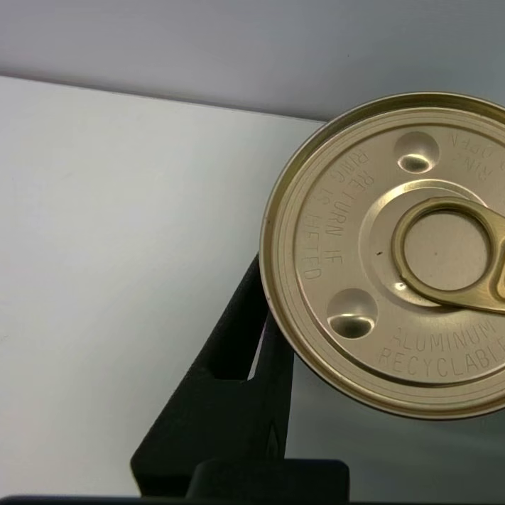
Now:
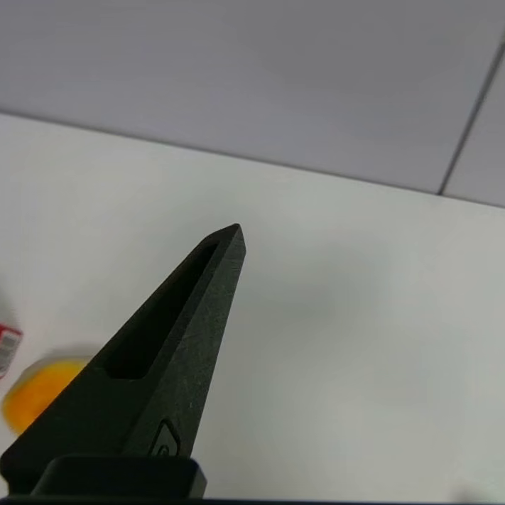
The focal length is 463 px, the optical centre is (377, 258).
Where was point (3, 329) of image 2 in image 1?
out of view
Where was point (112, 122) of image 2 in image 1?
out of view
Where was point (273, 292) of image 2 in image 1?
hidden
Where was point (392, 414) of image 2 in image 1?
out of view
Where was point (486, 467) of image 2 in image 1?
out of view
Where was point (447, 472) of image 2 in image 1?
out of view
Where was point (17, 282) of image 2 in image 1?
out of view
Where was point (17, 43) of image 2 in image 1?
out of view
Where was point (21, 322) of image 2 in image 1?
out of view
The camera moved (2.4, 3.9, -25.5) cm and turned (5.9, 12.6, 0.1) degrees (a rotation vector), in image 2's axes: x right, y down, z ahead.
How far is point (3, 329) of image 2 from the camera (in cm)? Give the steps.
Same point in image 1: out of view, so can't triangulate
Depth by eye ~ 30.7 cm
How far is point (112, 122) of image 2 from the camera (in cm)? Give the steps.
Same point in image 1: out of view, so can't triangulate
Depth by eye ~ 36.7 cm
